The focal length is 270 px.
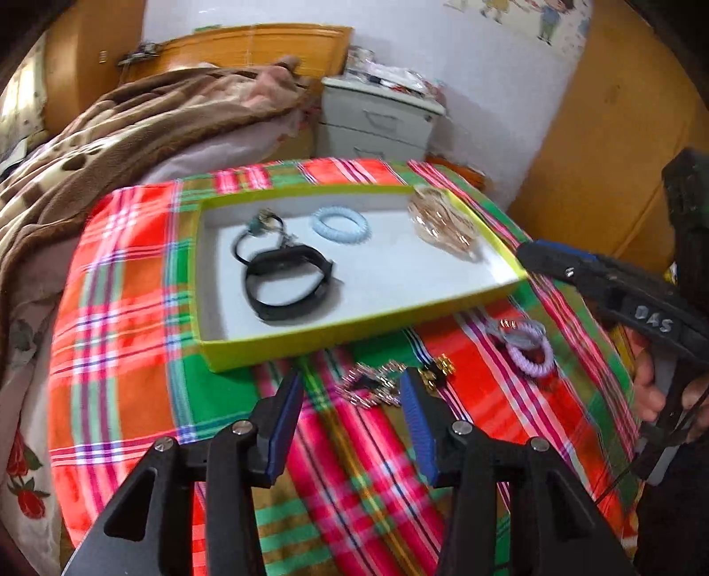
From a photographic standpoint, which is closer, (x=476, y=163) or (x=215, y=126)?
(x=215, y=126)

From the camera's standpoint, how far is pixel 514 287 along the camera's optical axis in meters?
0.23

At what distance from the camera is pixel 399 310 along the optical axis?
16.4cm

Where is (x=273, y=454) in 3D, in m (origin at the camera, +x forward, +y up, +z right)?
(0.069, -0.044, -0.023)

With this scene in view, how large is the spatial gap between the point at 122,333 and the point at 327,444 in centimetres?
15.8

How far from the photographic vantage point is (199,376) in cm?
14.2

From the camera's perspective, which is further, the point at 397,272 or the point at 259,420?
the point at 397,272

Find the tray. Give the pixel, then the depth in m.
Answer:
(355, 330), 0.165 m

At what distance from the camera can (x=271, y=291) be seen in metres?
0.19

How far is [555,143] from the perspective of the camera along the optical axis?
0.82 meters

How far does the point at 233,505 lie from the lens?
4.7 cm

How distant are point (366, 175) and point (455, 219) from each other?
0.15 m

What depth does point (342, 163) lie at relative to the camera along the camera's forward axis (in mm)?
340

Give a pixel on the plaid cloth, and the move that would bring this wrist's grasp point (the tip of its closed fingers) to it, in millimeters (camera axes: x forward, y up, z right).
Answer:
[133,310], offset (24, 30, -160)

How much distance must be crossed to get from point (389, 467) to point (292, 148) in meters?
0.86

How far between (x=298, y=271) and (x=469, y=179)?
1149mm

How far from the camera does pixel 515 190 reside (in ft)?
3.92

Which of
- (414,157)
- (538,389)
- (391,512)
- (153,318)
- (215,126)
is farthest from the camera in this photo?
(414,157)

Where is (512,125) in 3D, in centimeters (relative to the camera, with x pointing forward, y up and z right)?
(94.9, 88.5, 79.8)
